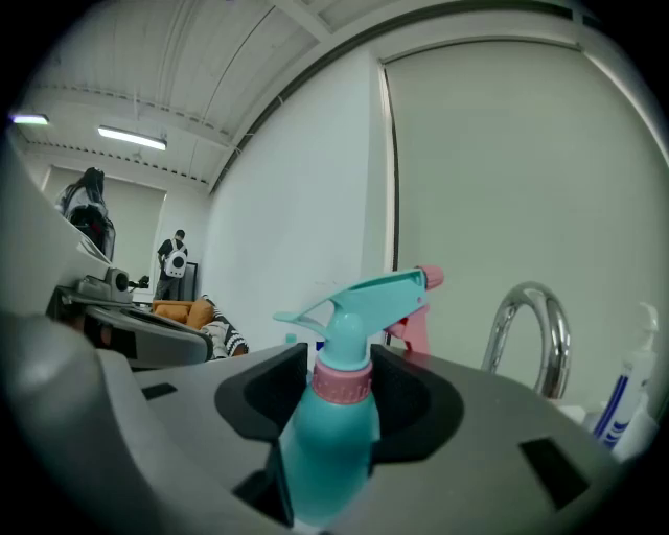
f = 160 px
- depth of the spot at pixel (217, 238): 1.664 m
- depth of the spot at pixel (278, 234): 0.647 m
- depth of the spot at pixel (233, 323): 0.926 m
